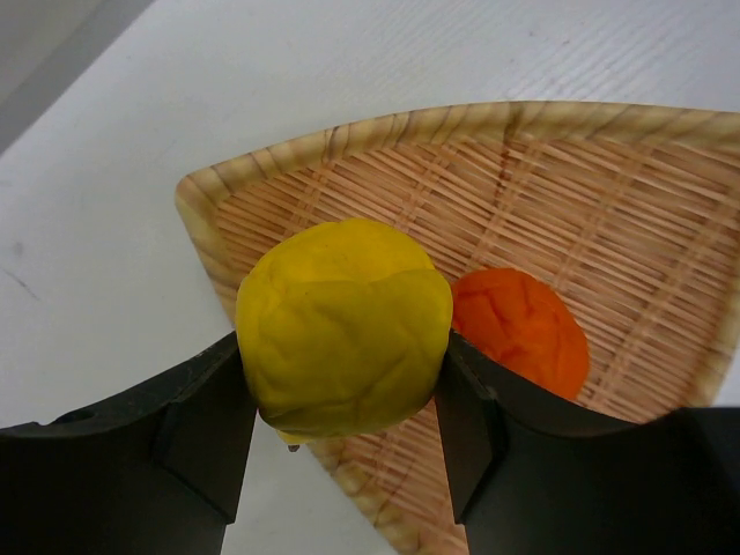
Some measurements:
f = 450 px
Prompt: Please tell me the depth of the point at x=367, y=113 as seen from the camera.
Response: 22.2 cm.

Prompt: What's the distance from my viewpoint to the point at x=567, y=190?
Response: 19.5 cm.

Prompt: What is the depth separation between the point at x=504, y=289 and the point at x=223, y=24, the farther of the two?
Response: 6.7 cm.

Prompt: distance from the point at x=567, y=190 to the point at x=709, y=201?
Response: 5.3 cm.

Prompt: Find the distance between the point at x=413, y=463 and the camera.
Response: 20.9 cm.

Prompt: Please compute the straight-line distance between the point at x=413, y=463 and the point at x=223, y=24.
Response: 23.8 cm.

